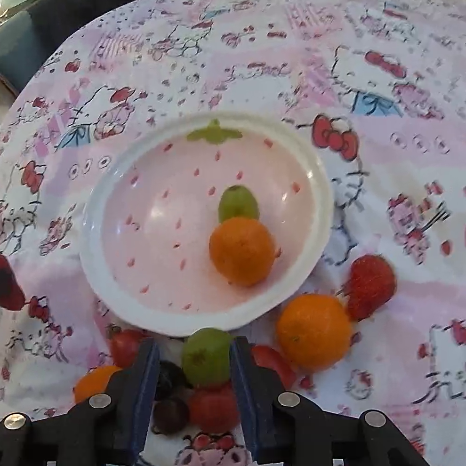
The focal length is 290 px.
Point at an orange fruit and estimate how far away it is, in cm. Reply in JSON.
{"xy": [241, 247], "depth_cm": 17.2}
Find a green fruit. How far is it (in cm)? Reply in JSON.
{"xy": [238, 202], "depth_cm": 19.2}
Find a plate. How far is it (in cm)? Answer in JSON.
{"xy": [149, 215], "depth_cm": 24.8}
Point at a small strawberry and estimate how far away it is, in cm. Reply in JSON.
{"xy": [372, 285], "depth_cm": 14.0}
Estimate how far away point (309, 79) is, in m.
0.228
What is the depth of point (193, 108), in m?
0.263
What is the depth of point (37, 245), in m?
0.270
